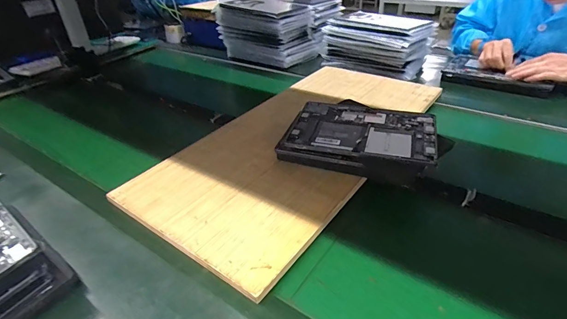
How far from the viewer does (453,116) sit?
84.2 cm

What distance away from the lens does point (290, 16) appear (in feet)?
3.30

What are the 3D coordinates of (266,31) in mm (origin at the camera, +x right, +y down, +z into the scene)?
(-50, -379, 1020)

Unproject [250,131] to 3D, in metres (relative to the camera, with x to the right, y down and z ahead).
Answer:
(-0.070, -0.059, 0.737)

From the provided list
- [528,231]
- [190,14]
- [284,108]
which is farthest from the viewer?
[190,14]

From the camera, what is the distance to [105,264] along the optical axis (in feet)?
1.63

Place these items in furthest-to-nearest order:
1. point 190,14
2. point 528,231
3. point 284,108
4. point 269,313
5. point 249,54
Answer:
point 190,14 → point 249,54 → point 284,108 → point 528,231 → point 269,313

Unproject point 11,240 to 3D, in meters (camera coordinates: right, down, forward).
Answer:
(-0.347, 0.104, 0.438)

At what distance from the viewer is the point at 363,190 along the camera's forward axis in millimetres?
588

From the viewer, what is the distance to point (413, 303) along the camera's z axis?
16.48 inches

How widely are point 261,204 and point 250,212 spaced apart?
24 millimetres

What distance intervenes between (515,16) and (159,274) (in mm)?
1151

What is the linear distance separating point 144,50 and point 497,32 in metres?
1.27

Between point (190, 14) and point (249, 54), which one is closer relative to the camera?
point (249, 54)

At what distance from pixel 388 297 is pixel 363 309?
0.04m

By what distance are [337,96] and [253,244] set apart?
0.50 m

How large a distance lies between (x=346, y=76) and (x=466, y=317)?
2.246 feet

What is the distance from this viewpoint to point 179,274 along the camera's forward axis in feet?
1.52

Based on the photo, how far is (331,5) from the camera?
1150 millimetres

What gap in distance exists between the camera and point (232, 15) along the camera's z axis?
1111mm

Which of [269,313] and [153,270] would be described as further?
[153,270]

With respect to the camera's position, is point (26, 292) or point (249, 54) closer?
point (26, 292)

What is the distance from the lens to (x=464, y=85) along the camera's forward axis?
906 mm
